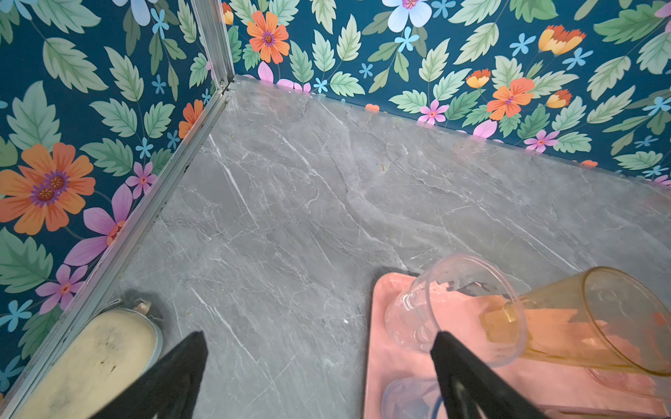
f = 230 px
- How far does the camera sit from the surface at (226, 304)?
- 299 mm
- From where this photo was taken, how far away is the surface at (470, 233)?
- 394 mm
- Which has the larger distance to the camera, the surface at (64, 344) or the surface at (540, 312)?
- the surface at (64, 344)
- please estimate depth for the surface at (49, 101)
- 256 mm
- Quick check: how far is the surface at (470, 233) from the surface at (64, 344)?
- 590 mm
- how far is the surface at (49, 101) from the surface at (368, 377) in real life
- 462 mm
